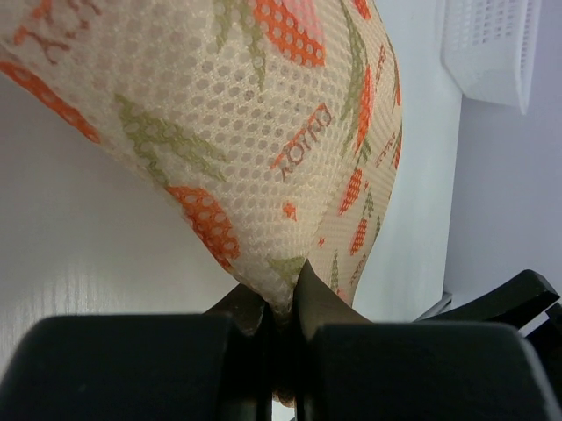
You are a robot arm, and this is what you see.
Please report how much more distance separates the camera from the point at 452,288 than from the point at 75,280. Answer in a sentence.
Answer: Subtracting the depth of the point at 75,280 from that of the point at 452,288 gives 0.584 m.
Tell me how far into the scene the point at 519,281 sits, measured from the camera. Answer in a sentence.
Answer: In camera coordinates, the point at 519,281 has a depth of 0.195 m.
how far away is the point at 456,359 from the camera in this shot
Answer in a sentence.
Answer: Measured from the camera, the point at 456,359 is 0.032 m away.
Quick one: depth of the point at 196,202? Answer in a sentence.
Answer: The camera's distance to the point at 196,202 comes out to 0.079 m.
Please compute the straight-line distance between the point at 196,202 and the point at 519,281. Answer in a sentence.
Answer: The distance from the point at 196,202 to the point at 519,281 is 0.198 m.
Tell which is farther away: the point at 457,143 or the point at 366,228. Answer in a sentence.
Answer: Between the point at 457,143 and the point at 366,228, the more distant from the lens is the point at 457,143.
